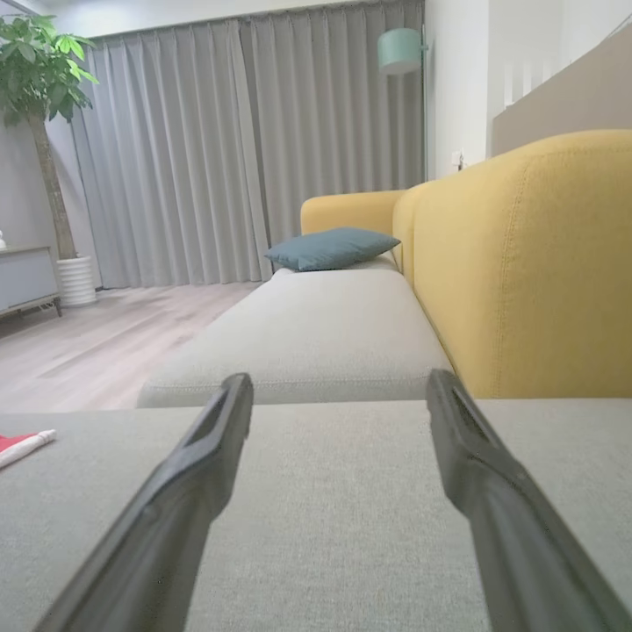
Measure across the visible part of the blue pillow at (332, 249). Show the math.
Physical span ≈ 52.1 cm
Opposite edges: (274, 262), (392, 237)
Apparent span = √((392 - 274)² + (262 - 237)²) = 121 px
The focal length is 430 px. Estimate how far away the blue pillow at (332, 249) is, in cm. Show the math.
Depth = focal length × physical span / apparent span = 430 × 52.1 / 121 = 185.1 cm
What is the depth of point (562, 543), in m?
0.063
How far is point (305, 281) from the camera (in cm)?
146.8
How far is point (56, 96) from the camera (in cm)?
288.7
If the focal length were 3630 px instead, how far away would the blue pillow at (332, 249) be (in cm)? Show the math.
Depth = focal length × physical span / apparent span = 3630 × 52.1 / 121 = 1563.0 cm
